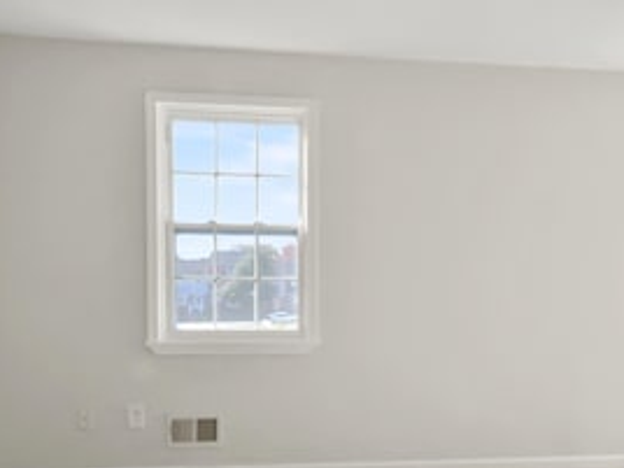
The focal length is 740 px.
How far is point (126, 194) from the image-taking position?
4.91 metres

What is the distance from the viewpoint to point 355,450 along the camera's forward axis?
15.6 ft

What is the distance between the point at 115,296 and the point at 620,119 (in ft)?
11.4

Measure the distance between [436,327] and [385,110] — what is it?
1.45 meters

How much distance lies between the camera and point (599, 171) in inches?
189

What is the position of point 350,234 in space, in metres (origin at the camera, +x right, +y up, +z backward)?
(0.27, 0.00, -4.85)

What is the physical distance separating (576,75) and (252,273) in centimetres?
252

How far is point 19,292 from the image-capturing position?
4906 mm

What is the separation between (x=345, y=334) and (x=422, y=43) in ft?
6.16

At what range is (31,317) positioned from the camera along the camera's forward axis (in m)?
4.89

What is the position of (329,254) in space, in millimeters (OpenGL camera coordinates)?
(133, -139, -4854)

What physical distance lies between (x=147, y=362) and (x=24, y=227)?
3.57 feet

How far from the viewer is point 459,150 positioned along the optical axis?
4.85 meters

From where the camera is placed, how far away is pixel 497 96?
4856 mm

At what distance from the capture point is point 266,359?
482cm

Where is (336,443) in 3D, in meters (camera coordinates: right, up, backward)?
(0.17, -1.34, -4.76)

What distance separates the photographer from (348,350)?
4.80m

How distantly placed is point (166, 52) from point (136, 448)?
2457 mm
